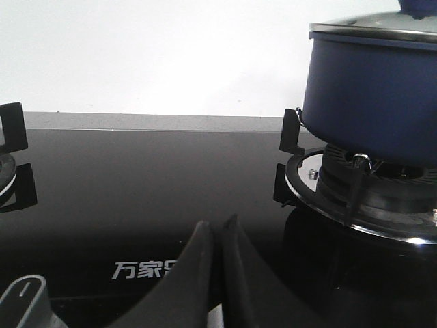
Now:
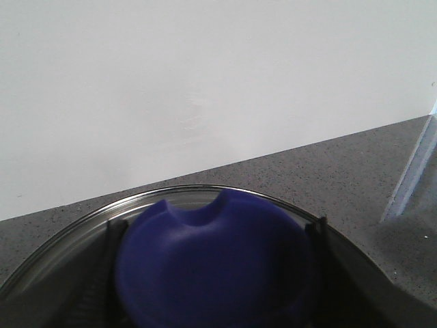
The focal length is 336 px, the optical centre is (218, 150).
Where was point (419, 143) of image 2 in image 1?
out of view
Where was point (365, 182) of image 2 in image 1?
out of view
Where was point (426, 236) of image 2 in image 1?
out of view
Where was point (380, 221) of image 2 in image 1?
out of view
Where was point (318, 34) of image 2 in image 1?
out of view
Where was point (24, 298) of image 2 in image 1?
on the gripper
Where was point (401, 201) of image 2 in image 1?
out of view
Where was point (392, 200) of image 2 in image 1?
out of view
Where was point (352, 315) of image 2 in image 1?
on the gripper
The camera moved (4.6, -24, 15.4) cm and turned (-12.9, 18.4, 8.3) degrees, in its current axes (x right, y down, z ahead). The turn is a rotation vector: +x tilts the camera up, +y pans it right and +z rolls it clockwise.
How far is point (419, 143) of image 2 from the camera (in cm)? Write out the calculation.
Match in image 1: out of view, so can't triangulate
Depth ~ 53.6 cm
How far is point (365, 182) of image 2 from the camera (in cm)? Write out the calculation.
Match in image 1: out of view, so can't triangulate
Depth ~ 44.7 cm
